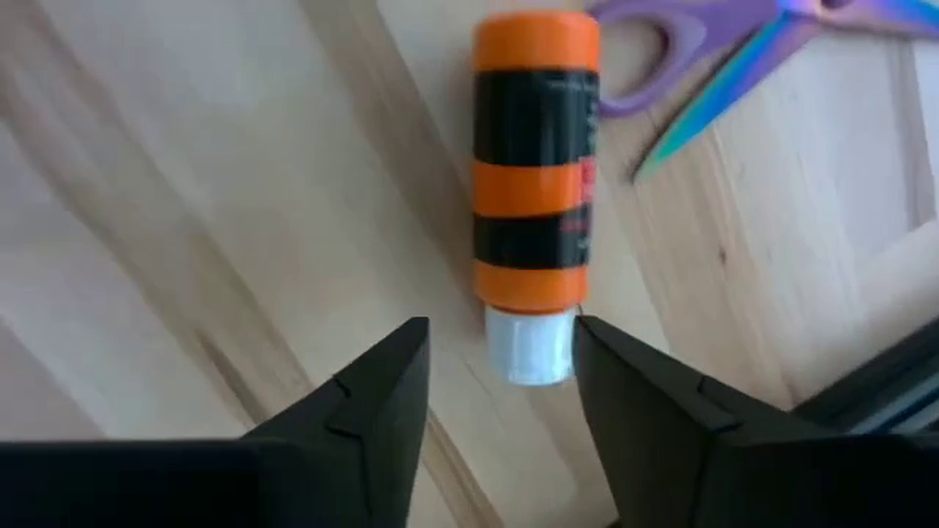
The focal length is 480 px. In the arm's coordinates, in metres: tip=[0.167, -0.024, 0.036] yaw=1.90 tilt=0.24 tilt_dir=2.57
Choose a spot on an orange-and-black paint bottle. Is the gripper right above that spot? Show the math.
Orange-and-black paint bottle: at (534, 184)
Going straight down, the gripper lands at: (486, 305)
Gap right in the image ≈ 0.011 m
Gap up in the image ≈ 0.034 m
Image right, in the arm's axes = (cos(yaw), sin(yaw)) = (cos(1.90), sin(1.90)) = (-0.323, 0.946)
Image up, in the arm's axes = (-sin(yaw), cos(yaw)) = (-0.946, -0.323)
Move = gap right · image right + gap up · image up = 0.011 · (-0.323, 0.946) + 0.034 · (-0.946, -0.323) = (-0.036, -0.001) m
New position = tip + move = (0.167, -0.024) + (-0.036, -0.001) = (0.131, -0.025) m
Distance to move = √((-0.036)² + (-0.001)²) = 0.036 m
Lined up (within 0.02 m)? 0.036 ≥ 0.02, so no
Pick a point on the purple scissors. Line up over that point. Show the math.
Purple scissors: at (729, 21)
Going straight down, the gripper lands at: (486, 305)
Gap right in the image ≈ 0.085 m
Gap up in the image ≈ 0.085 m
Image right, in the arm's axes = (cos(yaw), sin(yaw)) = (cos(1.90), sin(1.90)) = (-0.323, 0.946)
Image up, in the arm's axes = (-sin(yaw), cos(yaw)) = (-0.946, -0.323)
Move = gap right · image right + gap up · image up = 0.085 · (-0.323, 0.946) + 0.085 · (-0.946, -0.323) = (-0.108, 0.053) m
New position = tip + move = (0.167, -0.024) + (-0.108, 0.053) = (0.059, 0.029) m
Distance to move = √((-0.108)² + 0.053²) = 0.120 m
Lined up to begin with (within 0.02 m)? 0.120 ≥ 0.02, so no
